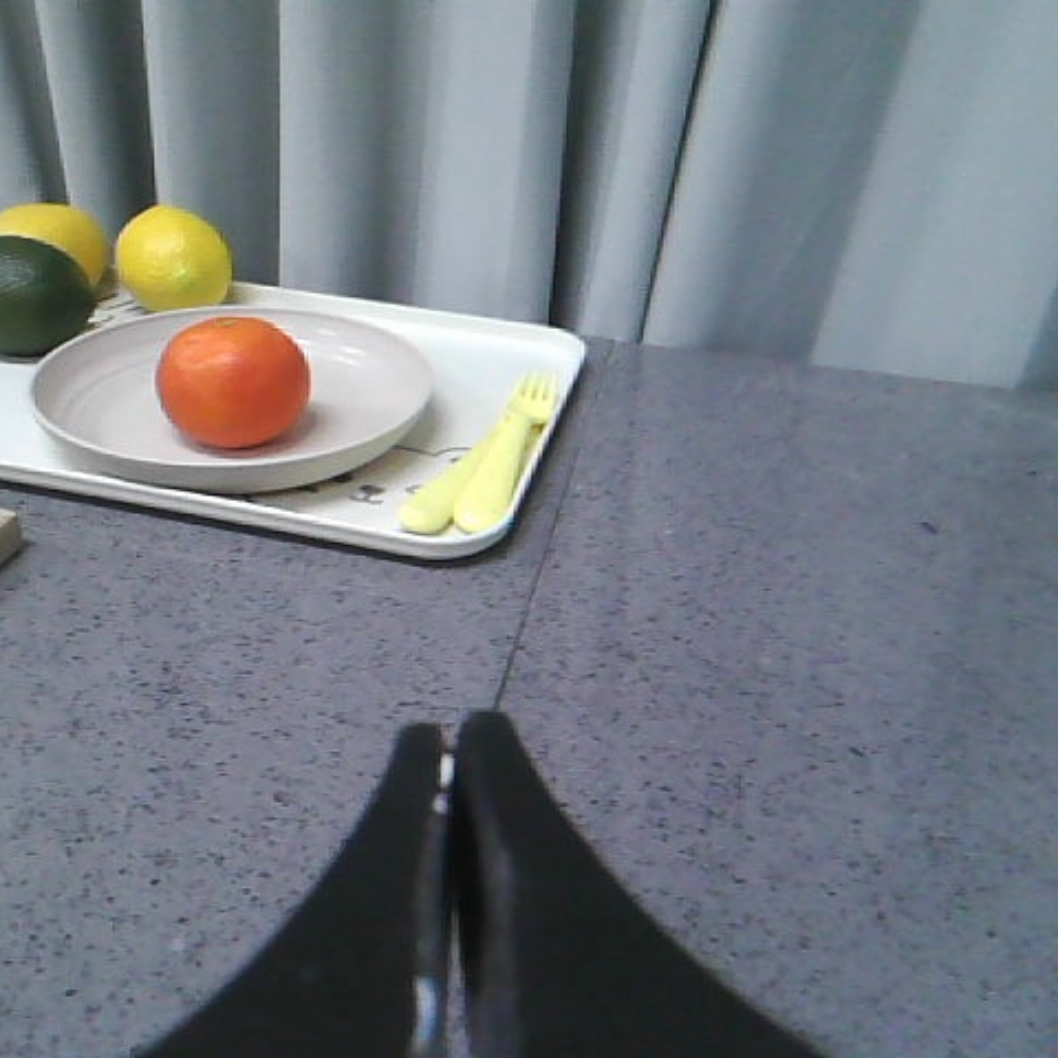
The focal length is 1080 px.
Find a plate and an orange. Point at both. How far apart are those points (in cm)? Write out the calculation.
Plate: at (93, 386), depth ≈ 57.6 cm
Orange: at (230, 375), depth ≈ 49.6 cm
Gap across the image ≈ 8.8 cm
Depth gap = 57.6 − 49.6 = 8.0 cm
Distance = √(gap across the image² + depth gap²) = √(8.8² + 8.0²) = 11.9 cm
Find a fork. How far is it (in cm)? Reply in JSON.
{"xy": [486, 497], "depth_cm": 48.8}
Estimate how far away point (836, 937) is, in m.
0.30
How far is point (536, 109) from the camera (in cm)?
65.1
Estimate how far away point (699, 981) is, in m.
0.07
